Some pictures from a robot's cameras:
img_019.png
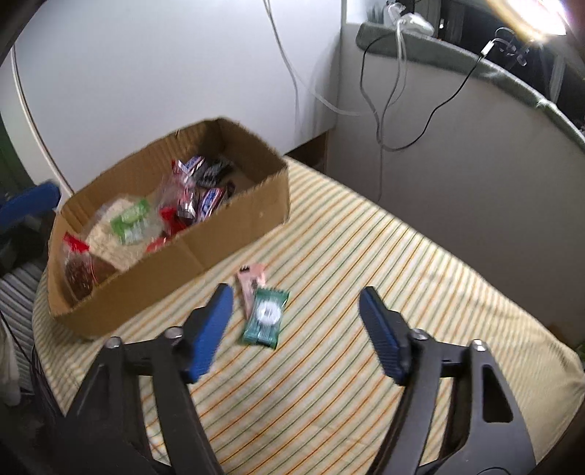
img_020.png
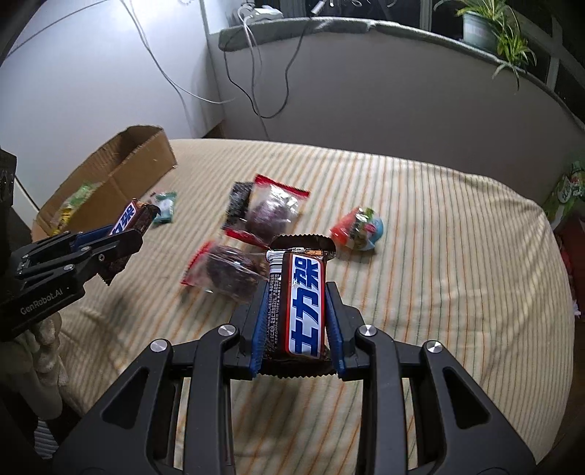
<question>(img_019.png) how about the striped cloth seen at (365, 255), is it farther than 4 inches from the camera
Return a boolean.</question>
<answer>True</answer>
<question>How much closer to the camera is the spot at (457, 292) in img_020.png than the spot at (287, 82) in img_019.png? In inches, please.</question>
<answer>9.5</answer>
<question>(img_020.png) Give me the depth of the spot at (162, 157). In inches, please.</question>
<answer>10.7</answer>
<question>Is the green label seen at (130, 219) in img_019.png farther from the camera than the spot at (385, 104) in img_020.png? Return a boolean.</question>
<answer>False</answer>
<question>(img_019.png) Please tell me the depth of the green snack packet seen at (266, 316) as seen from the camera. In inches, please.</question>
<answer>6.3</answer>
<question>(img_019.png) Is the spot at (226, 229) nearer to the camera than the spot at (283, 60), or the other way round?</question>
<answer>spot at (226, 229)</answer>
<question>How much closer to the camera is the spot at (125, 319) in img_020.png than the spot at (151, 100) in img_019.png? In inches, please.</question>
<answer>3.1</answer>
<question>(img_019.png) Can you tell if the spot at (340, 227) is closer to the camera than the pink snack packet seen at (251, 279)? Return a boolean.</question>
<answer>False</answer>
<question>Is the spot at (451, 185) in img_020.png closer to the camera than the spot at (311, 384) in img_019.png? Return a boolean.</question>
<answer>False</answer>
